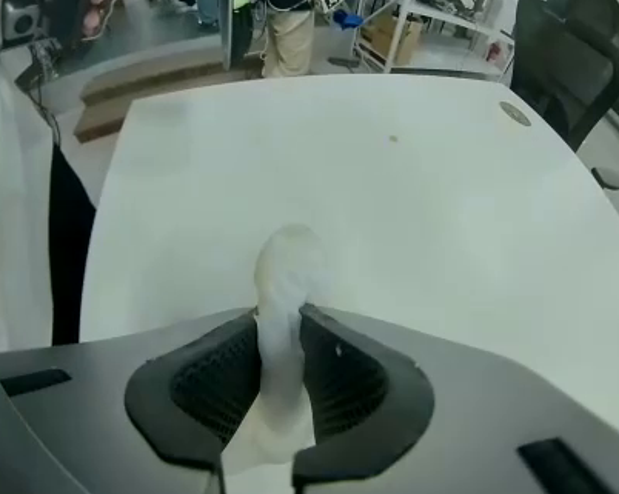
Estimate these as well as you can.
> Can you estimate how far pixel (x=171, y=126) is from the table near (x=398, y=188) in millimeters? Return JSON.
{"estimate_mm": 202}
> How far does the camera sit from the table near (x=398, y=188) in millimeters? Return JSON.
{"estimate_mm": 168}
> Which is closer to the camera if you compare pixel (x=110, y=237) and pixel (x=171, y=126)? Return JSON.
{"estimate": "pixel (x=110, y=237)"}
